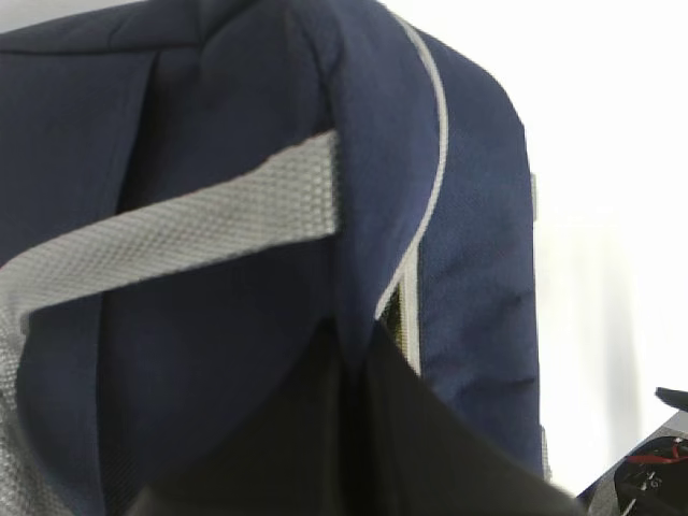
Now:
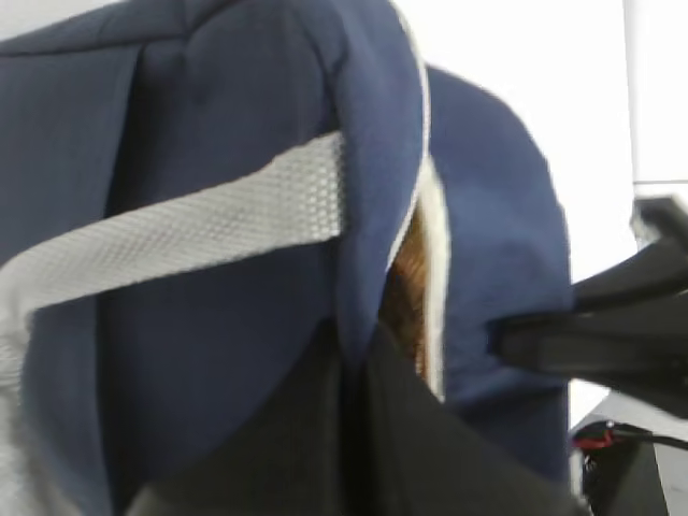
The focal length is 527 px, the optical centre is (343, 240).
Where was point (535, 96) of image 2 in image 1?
[617, 91]
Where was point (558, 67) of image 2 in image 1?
[641, 61]
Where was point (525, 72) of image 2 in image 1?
[606, 66]
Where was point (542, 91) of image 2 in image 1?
[624, 86]
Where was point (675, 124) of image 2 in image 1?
out of view
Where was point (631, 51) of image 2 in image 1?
out of view
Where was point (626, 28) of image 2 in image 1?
out of view
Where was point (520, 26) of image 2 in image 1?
[602, 19]
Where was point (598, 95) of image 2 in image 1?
[683, 90]
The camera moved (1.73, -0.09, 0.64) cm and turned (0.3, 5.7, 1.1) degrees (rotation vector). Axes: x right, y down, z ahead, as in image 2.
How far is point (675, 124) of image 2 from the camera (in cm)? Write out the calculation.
In image 1: out of view, so can't triangulate
Depth by eye ~ 73.0 cm
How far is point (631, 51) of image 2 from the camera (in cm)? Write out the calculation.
In image 1: out of view, so can't triangulate
Depth by eye ~ 75.0 cm
